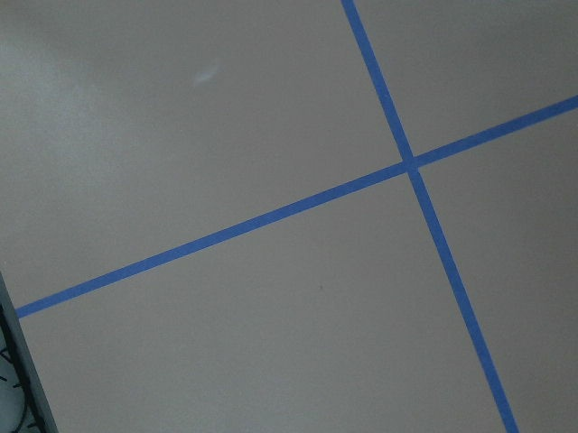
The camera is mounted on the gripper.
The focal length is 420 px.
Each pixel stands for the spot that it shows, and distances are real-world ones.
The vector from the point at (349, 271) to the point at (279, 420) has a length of 15.2 cm.
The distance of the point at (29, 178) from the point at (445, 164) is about 38.9 cm.
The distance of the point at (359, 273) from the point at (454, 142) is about 14.2 cm.
